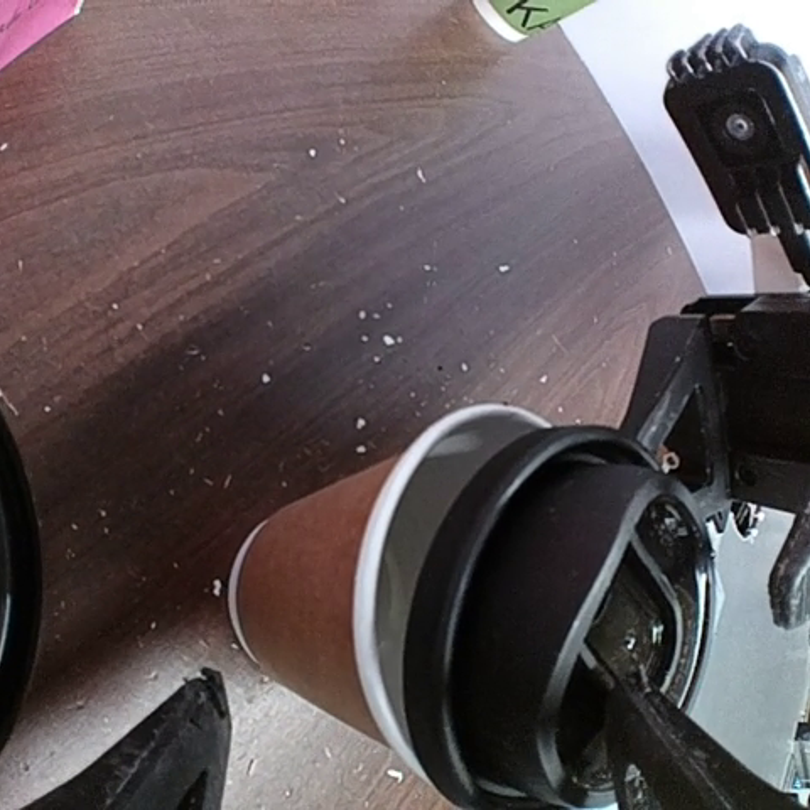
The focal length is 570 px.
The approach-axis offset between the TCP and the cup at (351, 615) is 0.009 m.
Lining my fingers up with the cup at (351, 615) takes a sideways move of 0.012 m left.
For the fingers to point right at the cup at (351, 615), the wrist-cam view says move up.
